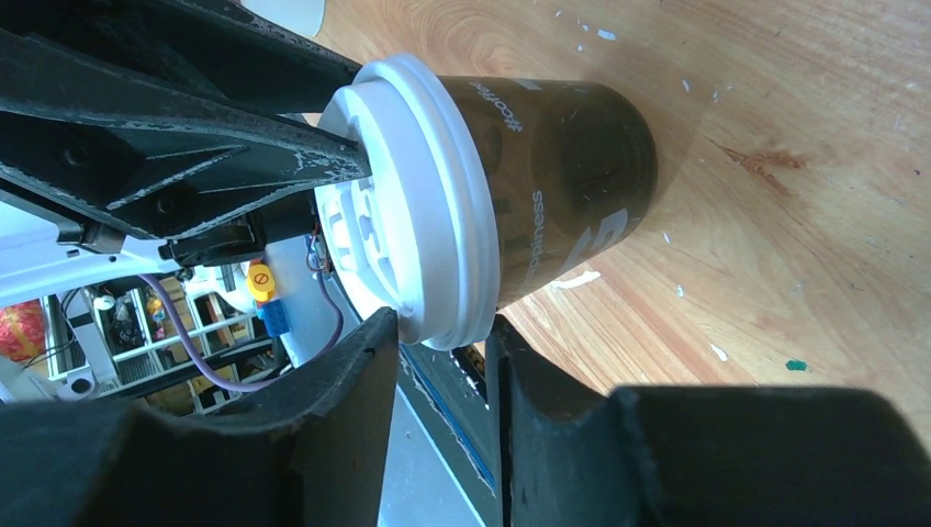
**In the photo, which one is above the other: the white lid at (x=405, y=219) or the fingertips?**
the white lid at (x=405, y=219)

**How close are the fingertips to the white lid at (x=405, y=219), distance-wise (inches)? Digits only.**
1.9

